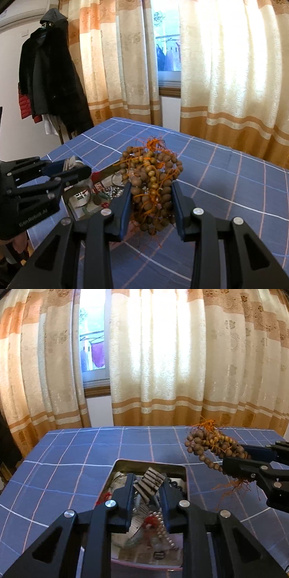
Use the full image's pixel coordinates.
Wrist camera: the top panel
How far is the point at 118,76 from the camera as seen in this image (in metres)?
0.928

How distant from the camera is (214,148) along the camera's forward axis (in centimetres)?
38.8

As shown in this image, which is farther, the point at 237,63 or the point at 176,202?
the point at 237,63

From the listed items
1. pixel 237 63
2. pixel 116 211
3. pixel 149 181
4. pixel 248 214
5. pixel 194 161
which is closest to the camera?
pixel 116 211

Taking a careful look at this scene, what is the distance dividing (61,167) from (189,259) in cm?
24.0

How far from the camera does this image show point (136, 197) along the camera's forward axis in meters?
0.103

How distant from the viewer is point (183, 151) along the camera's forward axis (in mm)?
394

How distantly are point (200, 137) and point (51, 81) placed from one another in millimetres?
1114

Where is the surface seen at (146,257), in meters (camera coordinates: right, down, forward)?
(0.001, 0.184, 0.165)

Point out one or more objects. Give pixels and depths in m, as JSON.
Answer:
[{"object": "blue checked tablecloth", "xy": [254, 189], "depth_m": 0.240}]

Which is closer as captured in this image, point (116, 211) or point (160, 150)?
point (116, 211)

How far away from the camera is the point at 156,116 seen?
3.054 ft

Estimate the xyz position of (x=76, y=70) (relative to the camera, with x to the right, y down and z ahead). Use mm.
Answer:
(-643, -696, 1025)

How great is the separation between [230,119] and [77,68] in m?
1.294

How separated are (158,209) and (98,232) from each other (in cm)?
5.7

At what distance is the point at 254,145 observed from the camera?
0.598 m

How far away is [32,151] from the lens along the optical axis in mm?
981

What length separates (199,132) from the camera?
0.801 m
